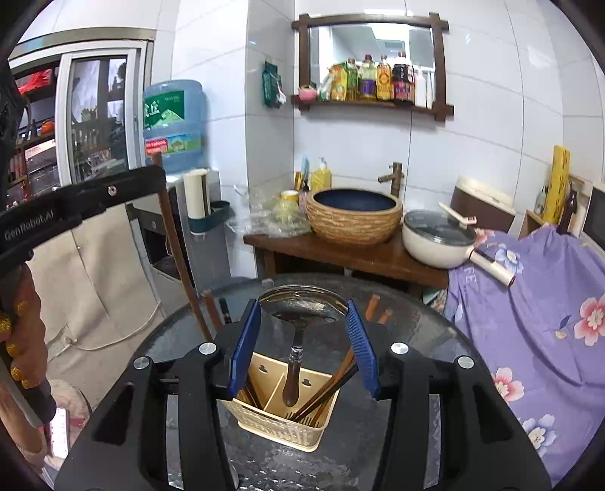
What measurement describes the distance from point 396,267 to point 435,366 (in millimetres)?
706

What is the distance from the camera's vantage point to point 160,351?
0.411 meters

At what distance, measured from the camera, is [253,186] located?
94.3 centimetres

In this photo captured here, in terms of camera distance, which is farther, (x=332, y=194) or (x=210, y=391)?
(x=332, y=194)

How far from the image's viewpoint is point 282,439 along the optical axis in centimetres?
25.8

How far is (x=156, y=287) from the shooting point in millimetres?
1065

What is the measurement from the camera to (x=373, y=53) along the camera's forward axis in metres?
0.794

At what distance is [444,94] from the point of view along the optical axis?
2.376 feet

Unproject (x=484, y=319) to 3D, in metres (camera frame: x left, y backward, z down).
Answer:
(-0.566, -0.530, 0.237)

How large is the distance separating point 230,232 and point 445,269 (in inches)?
36.32

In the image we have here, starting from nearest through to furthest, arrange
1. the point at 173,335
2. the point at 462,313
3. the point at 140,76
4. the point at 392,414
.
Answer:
1. the point at 392,414
2. the point at 173,335
3. the point at 462,313
4. the point at 140,76

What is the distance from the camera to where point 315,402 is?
0.748 ft

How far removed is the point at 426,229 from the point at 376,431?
2.011 feet

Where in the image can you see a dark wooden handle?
[292,380]

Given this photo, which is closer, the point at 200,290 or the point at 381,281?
the point at 381,281

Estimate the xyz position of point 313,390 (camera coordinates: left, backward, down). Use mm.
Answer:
(-14, -256, 189)

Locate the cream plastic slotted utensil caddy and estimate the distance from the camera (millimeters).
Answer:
(282, 419), 186 millimeters

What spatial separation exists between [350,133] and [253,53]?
594 mm

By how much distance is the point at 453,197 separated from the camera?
825 mm
